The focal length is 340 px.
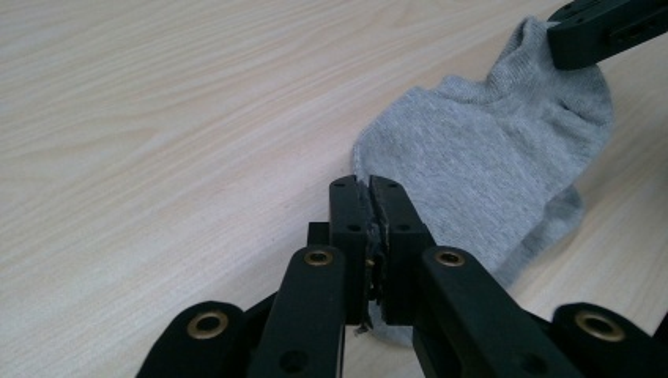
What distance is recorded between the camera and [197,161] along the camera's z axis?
0.186m

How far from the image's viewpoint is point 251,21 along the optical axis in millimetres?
264

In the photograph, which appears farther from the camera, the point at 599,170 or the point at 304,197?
the point at 599,170

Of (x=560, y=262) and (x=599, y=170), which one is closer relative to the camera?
(x=560, y=262)

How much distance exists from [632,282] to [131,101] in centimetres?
29.1

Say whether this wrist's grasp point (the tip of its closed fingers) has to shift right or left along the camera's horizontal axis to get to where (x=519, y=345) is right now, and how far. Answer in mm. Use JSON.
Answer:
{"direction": "right", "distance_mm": 17}

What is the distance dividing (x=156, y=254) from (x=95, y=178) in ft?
0.189

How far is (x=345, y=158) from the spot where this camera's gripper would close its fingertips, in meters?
0.087

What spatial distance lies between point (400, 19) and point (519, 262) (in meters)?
0.216

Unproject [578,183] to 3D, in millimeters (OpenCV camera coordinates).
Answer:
(145, -3, 201)

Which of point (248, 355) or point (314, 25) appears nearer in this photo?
point (248, 355)

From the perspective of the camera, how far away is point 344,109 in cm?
21.9

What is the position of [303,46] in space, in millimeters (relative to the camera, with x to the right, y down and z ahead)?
(-23, -106, 252)

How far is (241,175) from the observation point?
0.602ft

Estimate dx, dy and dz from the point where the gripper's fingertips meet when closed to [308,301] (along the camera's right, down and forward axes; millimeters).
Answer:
(-14, 12, -55)

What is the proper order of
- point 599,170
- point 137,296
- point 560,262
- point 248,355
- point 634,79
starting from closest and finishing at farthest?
point 248,355, point 137,296, point 560,262, point 599,170, point 634,79

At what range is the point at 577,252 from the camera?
0.574 ft

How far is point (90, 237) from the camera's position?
15.7 cm

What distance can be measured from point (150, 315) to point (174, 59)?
0.561ft

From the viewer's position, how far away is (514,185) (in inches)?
6.57

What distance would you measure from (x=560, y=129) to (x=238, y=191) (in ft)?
0.557

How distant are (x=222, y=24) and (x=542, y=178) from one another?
24.1cm

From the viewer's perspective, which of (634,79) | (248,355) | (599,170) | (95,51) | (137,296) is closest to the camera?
(248,355)

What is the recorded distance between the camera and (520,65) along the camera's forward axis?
17.2 centimetres

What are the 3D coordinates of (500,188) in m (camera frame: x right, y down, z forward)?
(0.081, -0.001, 0.165)

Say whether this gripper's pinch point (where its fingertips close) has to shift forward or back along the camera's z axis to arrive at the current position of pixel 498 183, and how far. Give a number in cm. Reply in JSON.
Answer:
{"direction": "forward", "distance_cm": 5.3}

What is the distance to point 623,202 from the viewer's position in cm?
19.6
